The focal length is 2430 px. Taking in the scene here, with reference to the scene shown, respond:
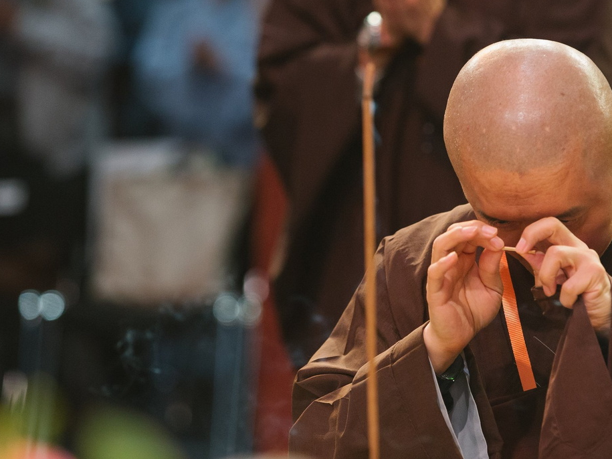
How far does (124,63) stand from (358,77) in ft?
18.1

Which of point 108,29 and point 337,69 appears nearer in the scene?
point 337,69

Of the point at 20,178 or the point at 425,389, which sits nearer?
the point at 425,389

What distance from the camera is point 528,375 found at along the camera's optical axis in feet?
11.8

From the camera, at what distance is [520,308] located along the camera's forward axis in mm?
3698

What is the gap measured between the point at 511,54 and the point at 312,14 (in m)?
3.02

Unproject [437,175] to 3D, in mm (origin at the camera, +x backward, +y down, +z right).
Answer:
(-5114, -113, 277)

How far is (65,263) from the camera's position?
10113 mm

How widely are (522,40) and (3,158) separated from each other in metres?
7.04

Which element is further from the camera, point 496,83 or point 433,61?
point 433,61

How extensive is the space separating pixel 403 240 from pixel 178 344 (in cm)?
425

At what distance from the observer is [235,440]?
6.60m

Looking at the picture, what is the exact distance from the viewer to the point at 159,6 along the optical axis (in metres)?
10.8

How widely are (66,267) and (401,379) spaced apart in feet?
21.9

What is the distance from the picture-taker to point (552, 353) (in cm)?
362

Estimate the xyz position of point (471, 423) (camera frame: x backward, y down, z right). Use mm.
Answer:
(-3624, 289, 247)

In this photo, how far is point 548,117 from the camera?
10.9ft

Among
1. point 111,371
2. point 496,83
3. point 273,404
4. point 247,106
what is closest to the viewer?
point 496,83

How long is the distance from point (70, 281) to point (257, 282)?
1.99m

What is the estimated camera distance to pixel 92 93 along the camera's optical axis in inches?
426

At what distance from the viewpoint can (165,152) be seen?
1028 centimetres

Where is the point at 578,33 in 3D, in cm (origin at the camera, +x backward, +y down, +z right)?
(-554, -45, 62)

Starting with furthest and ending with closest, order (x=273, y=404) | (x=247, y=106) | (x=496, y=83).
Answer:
(x=247, y=106)
(x=273, y=404)
(x=496, y=83)
